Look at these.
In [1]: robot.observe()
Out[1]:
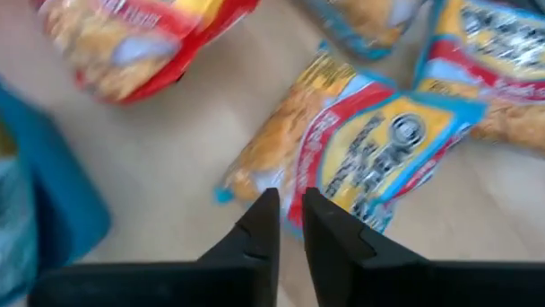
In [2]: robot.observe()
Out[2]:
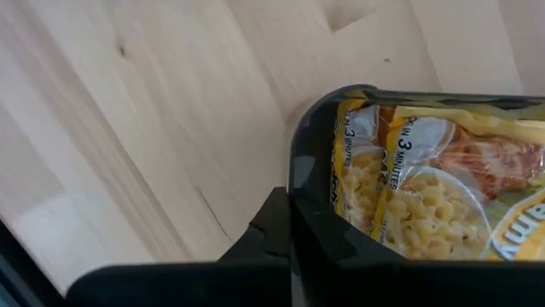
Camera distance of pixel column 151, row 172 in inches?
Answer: 7.0
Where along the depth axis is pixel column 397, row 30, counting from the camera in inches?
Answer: 6.7
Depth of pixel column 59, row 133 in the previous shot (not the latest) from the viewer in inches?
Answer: 8.2
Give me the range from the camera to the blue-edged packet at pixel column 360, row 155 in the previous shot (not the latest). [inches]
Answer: 7.2
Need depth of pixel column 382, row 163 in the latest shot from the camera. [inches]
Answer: 4.8
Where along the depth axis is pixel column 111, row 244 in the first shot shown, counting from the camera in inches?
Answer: 8.1
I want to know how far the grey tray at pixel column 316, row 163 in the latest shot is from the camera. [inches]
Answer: 6.8
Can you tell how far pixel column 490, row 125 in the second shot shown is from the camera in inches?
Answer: 4.3
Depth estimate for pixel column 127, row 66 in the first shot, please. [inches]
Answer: 6.3
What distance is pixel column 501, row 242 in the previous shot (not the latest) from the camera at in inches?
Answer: 9.8
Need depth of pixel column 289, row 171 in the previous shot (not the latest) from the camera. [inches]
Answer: 7.4
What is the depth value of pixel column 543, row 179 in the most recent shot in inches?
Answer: 4.2
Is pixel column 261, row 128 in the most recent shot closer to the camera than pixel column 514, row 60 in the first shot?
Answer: yes
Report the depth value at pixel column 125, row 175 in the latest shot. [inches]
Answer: 7.0
